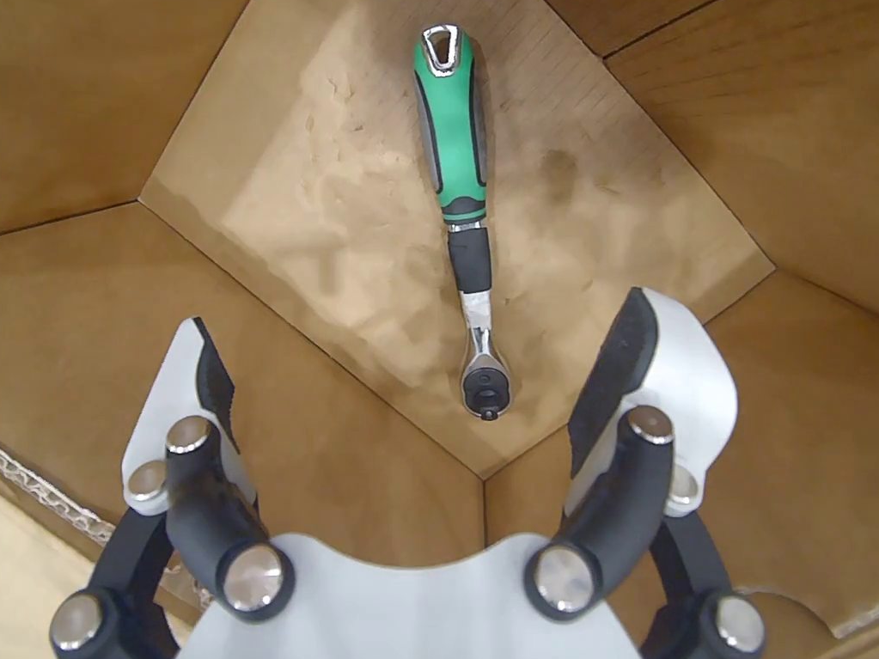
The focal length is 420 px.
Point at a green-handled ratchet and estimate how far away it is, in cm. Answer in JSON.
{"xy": [451, 111], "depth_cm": 18.1}
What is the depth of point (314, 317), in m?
0.256
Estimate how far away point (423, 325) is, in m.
0.251
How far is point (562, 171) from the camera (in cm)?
20.8
